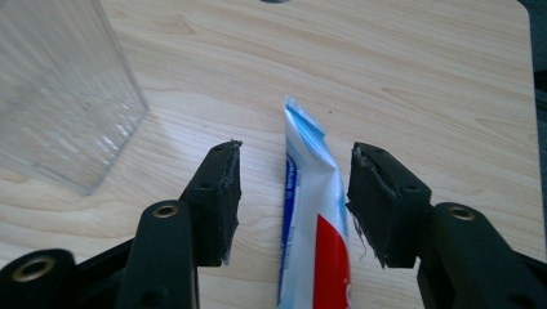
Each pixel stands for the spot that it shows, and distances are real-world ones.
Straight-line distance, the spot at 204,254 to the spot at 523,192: 0.224m.
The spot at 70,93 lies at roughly 0.137m from the camera.
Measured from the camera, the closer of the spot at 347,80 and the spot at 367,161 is the spot at 367,161.
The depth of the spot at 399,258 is 0.078m.
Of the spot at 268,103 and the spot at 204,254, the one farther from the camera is the spot at 268,103.
